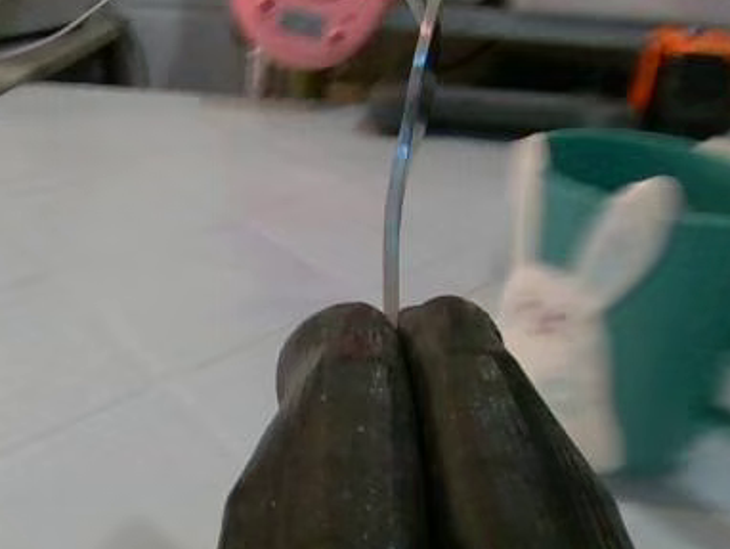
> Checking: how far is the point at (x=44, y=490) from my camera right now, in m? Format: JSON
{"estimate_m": 0.216}
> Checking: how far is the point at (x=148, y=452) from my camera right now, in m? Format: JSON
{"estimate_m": 0.237}
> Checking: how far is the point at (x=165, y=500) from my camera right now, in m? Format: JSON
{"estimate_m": 0.219}
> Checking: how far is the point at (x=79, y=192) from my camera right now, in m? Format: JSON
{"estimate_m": 0.447}
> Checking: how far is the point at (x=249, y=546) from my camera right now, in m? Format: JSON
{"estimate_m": 0.059}
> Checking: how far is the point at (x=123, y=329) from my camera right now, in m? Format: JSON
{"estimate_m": 0.305}
